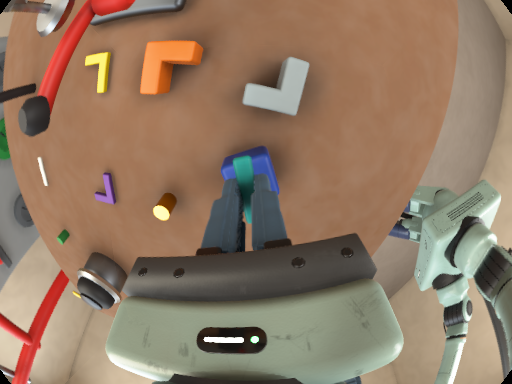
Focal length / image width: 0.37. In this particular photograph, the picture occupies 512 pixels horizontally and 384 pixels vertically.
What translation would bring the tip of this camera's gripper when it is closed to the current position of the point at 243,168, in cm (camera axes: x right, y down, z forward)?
(-0.3, -1.6, -1.6)

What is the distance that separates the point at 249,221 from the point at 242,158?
0.057 meters

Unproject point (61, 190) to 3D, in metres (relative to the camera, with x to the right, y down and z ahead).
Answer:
(-0.363, -0.003, 0.215)

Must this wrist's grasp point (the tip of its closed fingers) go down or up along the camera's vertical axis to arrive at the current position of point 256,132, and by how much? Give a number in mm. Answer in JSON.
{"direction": "up", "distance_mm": 62}

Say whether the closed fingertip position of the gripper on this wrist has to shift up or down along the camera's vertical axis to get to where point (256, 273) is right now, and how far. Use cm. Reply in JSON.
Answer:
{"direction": "down", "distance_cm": 2.8}

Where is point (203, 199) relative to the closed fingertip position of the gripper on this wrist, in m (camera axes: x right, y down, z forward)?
(-0.061, 0.010, 0.079)

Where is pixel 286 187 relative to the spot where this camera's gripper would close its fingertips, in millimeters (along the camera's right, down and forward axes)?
(43, -5, 73)

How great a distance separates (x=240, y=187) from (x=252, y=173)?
0.048 ft

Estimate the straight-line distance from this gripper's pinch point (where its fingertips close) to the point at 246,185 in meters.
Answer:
0.010

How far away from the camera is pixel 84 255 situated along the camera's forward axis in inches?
12.12

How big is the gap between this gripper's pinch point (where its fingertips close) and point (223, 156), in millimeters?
70

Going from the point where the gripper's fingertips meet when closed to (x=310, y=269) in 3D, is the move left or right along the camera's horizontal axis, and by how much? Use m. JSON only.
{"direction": "right", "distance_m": 0.024}

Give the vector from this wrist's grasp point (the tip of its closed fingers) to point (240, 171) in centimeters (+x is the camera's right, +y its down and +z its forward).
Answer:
(-0.5, -1.4, -1.5)

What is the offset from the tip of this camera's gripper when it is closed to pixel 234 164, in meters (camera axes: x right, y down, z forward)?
(-0.010, -0.019, -0.018)

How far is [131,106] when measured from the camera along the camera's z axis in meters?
0.166

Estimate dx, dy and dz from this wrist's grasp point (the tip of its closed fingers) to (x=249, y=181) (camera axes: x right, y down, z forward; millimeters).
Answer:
(1, -7, -10)

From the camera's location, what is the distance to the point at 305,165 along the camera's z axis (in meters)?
0.212

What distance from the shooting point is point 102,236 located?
0.270 meters

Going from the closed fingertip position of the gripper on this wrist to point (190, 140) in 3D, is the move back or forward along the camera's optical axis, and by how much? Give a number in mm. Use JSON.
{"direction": "forward", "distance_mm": 39}
